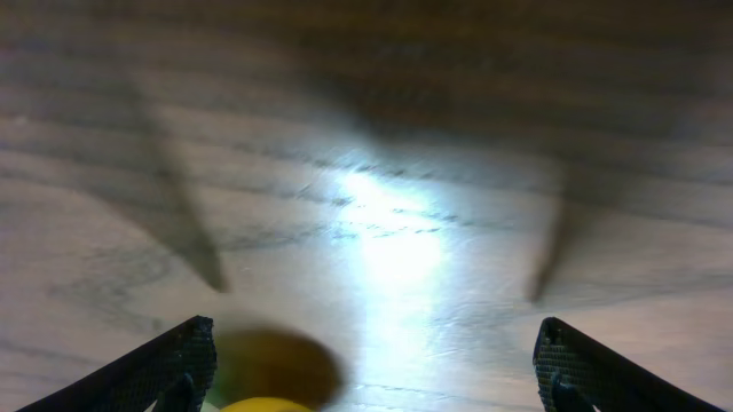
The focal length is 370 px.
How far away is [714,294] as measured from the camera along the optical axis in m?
0.098

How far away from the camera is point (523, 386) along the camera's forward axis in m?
0.126

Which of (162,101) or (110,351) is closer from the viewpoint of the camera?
(162,101)

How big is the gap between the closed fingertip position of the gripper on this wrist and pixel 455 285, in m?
0.027

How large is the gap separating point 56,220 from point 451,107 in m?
0.098

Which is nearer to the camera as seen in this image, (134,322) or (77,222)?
(77,222)

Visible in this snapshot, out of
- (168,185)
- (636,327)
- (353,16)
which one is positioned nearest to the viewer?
(353,16)

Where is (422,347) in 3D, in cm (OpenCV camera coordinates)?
(1.6, 4.4, 11.6)

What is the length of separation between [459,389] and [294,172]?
0.098m

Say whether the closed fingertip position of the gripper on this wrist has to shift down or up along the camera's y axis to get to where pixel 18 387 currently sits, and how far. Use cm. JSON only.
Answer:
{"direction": "down", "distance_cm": 3.3}

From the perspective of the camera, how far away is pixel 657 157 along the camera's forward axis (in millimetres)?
76

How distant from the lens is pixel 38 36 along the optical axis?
6.7cm

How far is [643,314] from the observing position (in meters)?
0.104

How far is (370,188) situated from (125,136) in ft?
0.174

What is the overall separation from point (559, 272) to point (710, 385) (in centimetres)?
8.1

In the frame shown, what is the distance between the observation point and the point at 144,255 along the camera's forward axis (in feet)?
0.319

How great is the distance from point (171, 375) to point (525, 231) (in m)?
0.085

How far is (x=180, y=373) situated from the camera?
8.1 centimetres

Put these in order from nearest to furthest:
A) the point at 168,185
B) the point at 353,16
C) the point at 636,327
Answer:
the point at 353,16 → the point at 168,185 → the point at 636,327

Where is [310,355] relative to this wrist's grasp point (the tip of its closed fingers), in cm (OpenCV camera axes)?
(-1.8, 1.4, 2.5)

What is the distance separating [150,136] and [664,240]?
0.120 metres

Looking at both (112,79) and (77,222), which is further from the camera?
(77,222)

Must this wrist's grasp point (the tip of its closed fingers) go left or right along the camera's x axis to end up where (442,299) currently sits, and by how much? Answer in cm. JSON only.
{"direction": "right", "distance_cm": 2.1}

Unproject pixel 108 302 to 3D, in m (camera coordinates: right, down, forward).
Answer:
(-0.077, 0.028, 0.109)

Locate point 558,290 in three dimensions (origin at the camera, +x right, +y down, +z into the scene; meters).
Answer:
(0.051, 0.022, 0.099)

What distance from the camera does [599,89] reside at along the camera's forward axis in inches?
2.71

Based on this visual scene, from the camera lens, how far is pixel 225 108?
7.3cm
